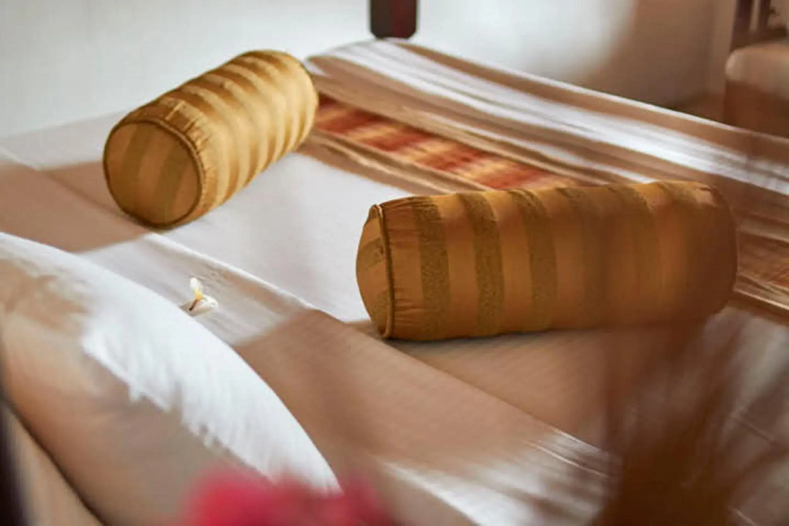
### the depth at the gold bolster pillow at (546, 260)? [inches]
Roughly 60.2 inches

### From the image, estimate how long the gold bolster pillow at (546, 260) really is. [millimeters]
Roughly 430 millimeters

